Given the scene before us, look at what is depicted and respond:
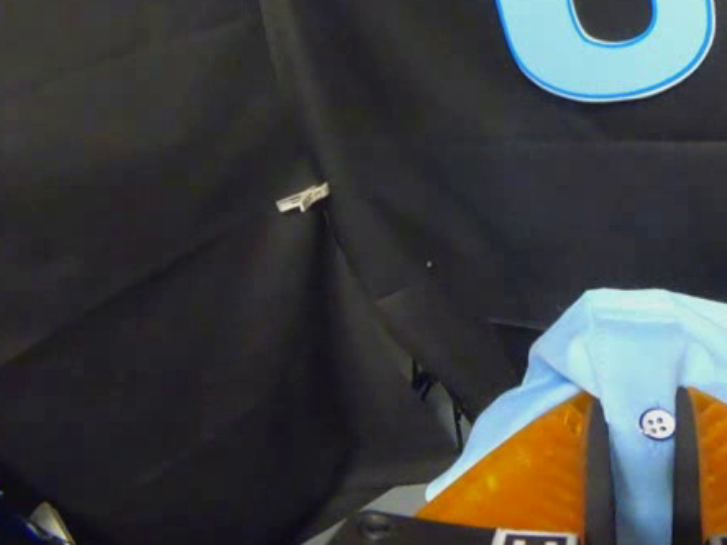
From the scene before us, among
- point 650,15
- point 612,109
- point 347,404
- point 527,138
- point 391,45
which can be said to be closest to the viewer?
point 650,15

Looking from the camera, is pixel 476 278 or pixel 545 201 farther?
pixel 476 278

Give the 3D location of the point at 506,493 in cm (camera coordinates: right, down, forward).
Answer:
(2.3, 5.2, 10.1)

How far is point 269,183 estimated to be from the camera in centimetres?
106.8

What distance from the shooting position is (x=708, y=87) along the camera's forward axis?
0.474m

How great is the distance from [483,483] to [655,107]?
0.607m

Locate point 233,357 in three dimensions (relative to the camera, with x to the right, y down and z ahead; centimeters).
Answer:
(-29.7, 20.7, 112.7)

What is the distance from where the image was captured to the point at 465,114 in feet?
2.542

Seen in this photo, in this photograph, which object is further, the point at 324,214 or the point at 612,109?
the point at 324,214

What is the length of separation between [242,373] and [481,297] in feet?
1.852

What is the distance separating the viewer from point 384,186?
1.037 meters

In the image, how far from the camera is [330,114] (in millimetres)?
1030

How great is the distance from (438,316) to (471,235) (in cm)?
29.9

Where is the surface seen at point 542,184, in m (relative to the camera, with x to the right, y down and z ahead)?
(0.263, -0.149, 0.750)

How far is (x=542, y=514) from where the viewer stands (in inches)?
3.61

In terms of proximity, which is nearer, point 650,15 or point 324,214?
point 650,15

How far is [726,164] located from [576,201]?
238 millimetres

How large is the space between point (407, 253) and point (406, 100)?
0.386 m

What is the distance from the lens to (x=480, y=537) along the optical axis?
8.3 cm

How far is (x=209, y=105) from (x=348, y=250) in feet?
1.465

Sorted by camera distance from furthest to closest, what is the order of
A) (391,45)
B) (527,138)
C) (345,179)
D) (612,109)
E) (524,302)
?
(345,179) > (524,302) > (391,45) > (527,138) > (612,109)

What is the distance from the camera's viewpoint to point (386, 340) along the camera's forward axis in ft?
4.228

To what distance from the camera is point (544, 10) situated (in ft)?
1.871
